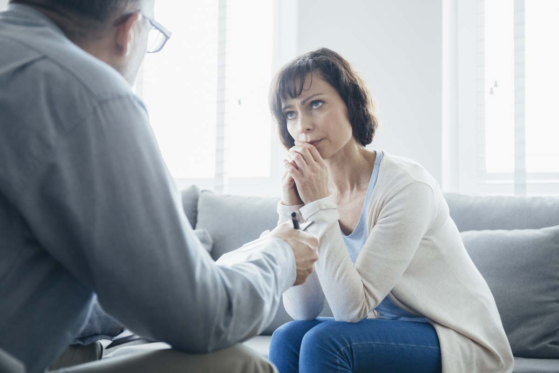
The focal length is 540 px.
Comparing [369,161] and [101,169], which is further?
[369,161]

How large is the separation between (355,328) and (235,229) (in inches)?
41.4

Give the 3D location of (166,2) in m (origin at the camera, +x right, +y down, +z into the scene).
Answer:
(-0.73, -1.19, 3.46)

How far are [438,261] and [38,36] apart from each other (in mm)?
1158

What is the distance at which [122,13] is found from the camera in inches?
32.6

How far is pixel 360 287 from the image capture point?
139 cm

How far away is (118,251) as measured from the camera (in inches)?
26.2

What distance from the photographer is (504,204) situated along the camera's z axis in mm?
2137

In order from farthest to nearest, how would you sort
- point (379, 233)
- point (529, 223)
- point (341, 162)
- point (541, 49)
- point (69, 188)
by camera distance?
1. point (541, 49)
2. point (529, 223)
3. point (341, 162)
4. point (379, 233)
5. point (69, 188)

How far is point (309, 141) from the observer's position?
1713 millimetres

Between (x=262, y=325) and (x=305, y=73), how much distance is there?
1082mm

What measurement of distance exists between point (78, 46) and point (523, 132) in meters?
2.29

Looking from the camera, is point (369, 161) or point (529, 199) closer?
point (369, 161)

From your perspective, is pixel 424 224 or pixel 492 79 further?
pixel 492 79

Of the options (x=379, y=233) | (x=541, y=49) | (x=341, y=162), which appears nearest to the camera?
(x=379, y=233)

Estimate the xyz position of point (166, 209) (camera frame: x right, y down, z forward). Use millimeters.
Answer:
(-147, 29, 698)

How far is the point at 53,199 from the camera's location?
658 mm

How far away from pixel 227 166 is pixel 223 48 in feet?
2.26

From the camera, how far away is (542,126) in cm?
278

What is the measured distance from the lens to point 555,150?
2.76 meters

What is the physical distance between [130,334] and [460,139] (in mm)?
1948

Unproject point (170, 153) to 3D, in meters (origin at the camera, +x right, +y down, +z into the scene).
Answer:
(-0.69, -0.21, 3.38)

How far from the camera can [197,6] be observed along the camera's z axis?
3.40 m
